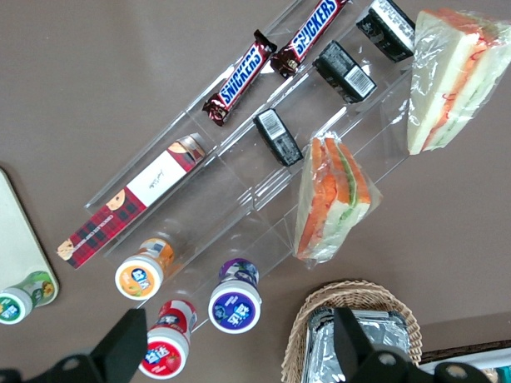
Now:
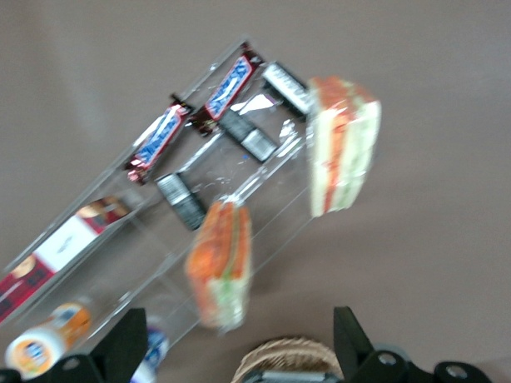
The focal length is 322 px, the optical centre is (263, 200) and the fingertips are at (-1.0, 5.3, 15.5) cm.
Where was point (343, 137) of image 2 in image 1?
[475, 65]
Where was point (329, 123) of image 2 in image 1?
[467, 49]
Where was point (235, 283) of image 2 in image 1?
[358, 209]
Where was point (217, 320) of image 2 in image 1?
[311, 252]
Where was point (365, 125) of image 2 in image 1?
[505, 51]
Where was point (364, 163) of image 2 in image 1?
[484, 96]
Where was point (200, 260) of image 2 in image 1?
[325, 184]
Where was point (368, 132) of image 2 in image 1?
[504, 60]
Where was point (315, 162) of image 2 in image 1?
[434, 94]
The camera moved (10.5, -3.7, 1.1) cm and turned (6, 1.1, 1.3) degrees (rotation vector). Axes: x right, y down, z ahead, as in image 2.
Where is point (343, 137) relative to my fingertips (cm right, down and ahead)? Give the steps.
In image 1: (475, 65)
Lens distortion: small
Without the rotation = (475, 65) rotated by (-6, -1.1, -1.3) degrees = (456, 100)
Shift in x = 456 - 343 = 113 px
Pixels from centre = 456 - 263 = 193 px
Depth = (focal length * move right - pixels from centre * move ahead) / shift = (322 * 10.5 - 193 * 1.1) / 113 = (3381 - 212.3) / 113 = 3168.7 / 113 = 28.0 cm
Right of the camera = (x - centre x) * depth / focal length = (343 - 263) * 28.0 / 322 = 7.0 cm
Down from the camera = (y - centre y) * depth / focal length = (137 - 200) * 28.0 / 322 = -5.5 cm
From the fingertips = (right, down, depth) - fingertips = (7.0, -5.5, 28.0) - (-1.0, 5.3, 15.5) = (8.0, -10.8, 12.5) cm
Between the fingers? no
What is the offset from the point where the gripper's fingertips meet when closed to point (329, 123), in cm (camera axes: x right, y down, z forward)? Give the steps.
In image 1: (467, 49)
Lens distortion: small
Without the rotation = (467, 49) rotated by (-6, -1.1, -1.3) degrees = (447, 86)
Shift in x = 447 - 329 = 118 px
Pixels from centre = 447 - 263 = 184 px
Depth = (focal length * move right - pixels from centre * move ahead) / shift = (322 * 10.5 - 184 * 1.1) / 118 = (3381 - 202.4) / 118 = 3178.6 / 118 = 26.9 cm
Right of the camera = (x - centre x) * depth / focal length = (329 - 263) * 26.9 / 322 = 5.5 cm
Down from the camera = (y - centre y) * depth / focal length = (123 - 200) * 26.9 / 322 = -6.4 cm
From the fingertips = (right, down, depth) - fingertips = (5.5, -6.4, 26.9) - (-1.0, 5.3, 15.5) = (6.5, -11.7, 11.4) cm
Between the fingers? no
